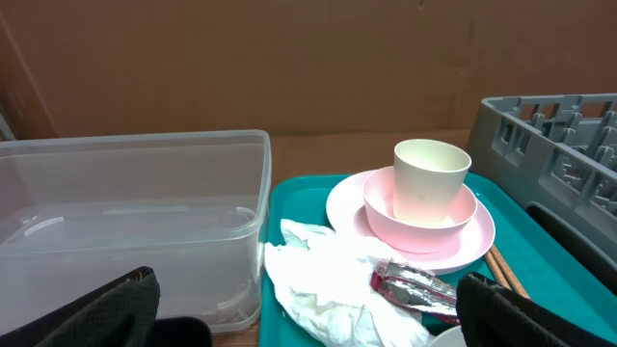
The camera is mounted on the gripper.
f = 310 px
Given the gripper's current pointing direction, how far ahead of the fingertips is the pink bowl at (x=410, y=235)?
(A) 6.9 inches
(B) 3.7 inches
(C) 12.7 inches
A

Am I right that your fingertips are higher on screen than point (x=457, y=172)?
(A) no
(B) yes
A

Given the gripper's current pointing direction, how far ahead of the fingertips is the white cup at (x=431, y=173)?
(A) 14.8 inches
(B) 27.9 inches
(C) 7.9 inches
C

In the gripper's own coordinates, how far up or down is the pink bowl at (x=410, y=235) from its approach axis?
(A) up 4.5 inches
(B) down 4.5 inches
B

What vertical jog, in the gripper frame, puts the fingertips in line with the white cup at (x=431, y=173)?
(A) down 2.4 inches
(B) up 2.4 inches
A

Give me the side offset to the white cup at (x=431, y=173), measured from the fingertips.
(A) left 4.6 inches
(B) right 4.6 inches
B

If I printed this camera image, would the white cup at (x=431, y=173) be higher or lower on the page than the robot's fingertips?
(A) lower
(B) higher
B

